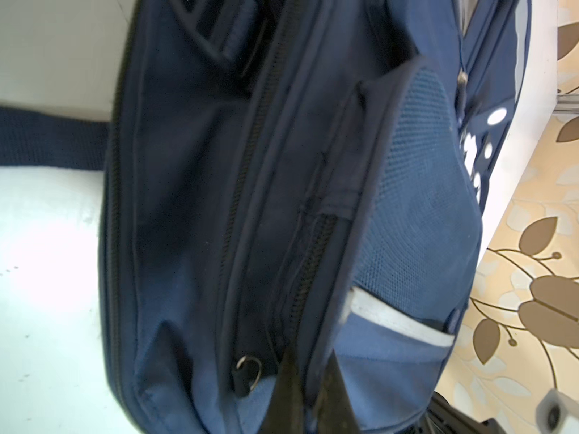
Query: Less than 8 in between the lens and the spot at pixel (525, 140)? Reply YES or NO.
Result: NO
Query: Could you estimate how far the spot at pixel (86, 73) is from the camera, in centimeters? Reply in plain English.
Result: The camera is separated from the spot at pixel (86, 73) by 11.7 cm.
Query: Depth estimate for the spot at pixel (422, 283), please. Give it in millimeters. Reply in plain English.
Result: The distance between the lens and the spot at pixel (422, 283) is 129 mm.
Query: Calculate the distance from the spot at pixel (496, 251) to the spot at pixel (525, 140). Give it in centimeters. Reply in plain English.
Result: The vector from the spot at pixel (496, 251) to the spot at pixel (525, 140) has a length of 28.5 cm.
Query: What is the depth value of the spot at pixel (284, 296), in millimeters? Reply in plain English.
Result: Relative to the camera, the spot at pixel (284, 296) sits at a depth of 92 mm.
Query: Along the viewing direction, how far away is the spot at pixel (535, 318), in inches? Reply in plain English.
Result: The depth of the spot at pixel (535, 318) is 21.2 in.
